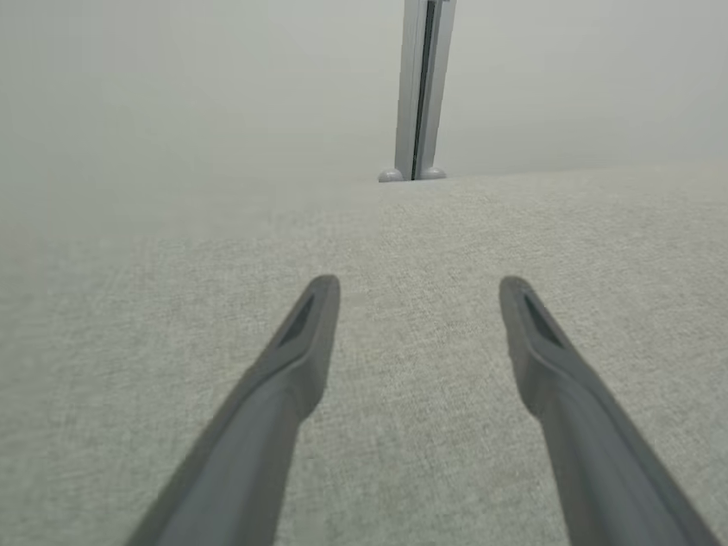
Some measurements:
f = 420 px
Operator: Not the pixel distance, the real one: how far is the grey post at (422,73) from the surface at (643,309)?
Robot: around 48.4 centimetres
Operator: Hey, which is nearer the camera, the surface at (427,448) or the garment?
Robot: not in view
